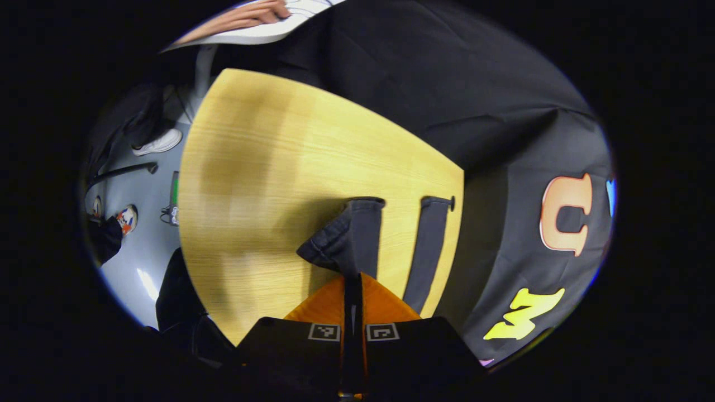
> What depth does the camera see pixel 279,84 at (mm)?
154 mm
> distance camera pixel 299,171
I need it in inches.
7.5 in
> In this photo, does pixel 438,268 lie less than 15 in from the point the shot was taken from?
no
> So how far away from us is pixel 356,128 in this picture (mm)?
240 mm
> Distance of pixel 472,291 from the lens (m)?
0.517 m
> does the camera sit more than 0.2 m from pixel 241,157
no
